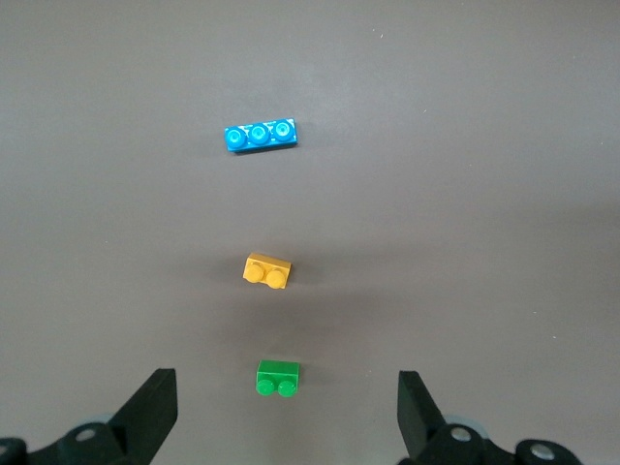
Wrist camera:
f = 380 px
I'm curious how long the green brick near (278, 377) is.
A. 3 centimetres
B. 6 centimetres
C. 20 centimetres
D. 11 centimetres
B
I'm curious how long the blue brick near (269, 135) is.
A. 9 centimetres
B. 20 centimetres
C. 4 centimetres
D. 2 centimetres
A
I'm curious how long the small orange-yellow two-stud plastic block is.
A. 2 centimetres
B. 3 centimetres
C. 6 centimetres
C
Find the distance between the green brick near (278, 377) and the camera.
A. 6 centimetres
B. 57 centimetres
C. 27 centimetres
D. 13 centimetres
B
